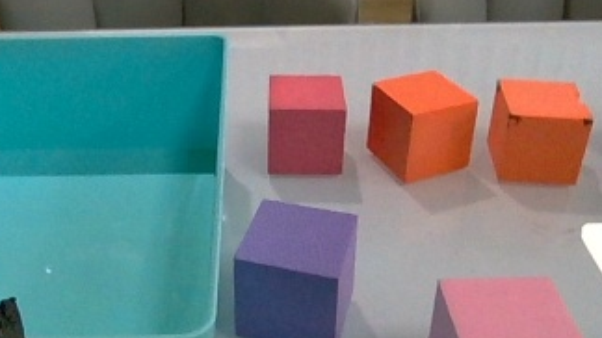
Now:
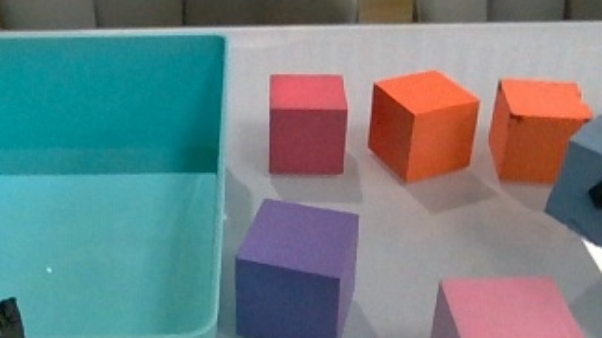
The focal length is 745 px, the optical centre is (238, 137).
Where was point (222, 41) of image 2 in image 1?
[221, 42]
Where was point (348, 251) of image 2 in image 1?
[346, 252]
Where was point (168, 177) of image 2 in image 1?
[166, 178]
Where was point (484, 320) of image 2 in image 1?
[482, 320]
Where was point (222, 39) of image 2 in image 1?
[221, 40]
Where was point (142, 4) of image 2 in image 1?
[141, 5]
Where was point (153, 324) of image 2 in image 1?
[151, 324]
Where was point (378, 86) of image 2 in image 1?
[377, 86]
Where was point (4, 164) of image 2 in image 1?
[3, 165]
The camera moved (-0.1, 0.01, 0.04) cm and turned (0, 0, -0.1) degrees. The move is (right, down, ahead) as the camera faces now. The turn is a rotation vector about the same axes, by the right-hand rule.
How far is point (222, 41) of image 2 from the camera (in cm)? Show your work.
In image 1: (221, 42)
Lens distortion: small
Without the rotation = (221, 42) rotated by (0, 0, 0.1) degrees = (221, 42)
Parallax in x = 221 − 222 = -1 px, too small to triangulate
Depth by eye ≈ 56.3 cm
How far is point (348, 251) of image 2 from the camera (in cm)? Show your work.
In image 1: (346, 252)
Lens distortion: small
Without the rotation = (346, 252) rotated by (0, 0, 0.1) degrees = (346, 252)
Parallax in x = 346 − 348 = -2 px, too small to triangulate
Depth by eye ≈ 40.3 cm
